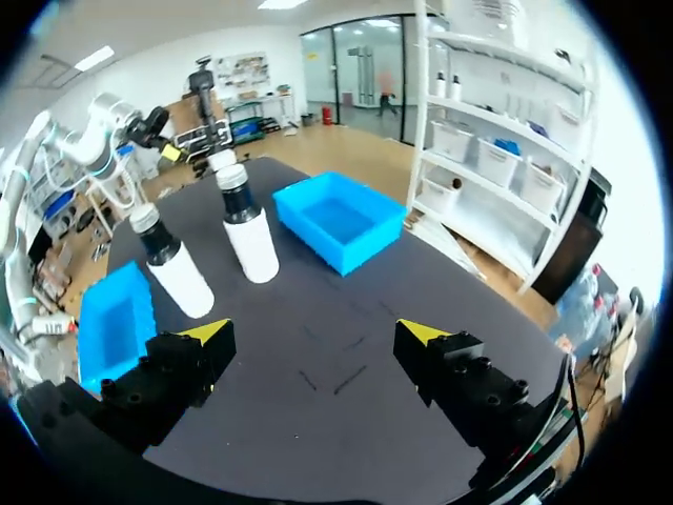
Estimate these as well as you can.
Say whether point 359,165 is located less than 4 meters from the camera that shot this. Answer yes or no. Yes
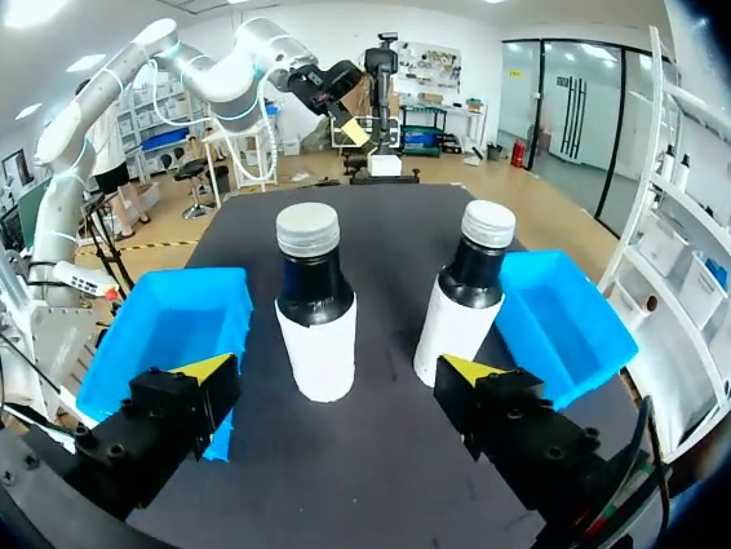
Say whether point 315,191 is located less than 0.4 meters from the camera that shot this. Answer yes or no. No
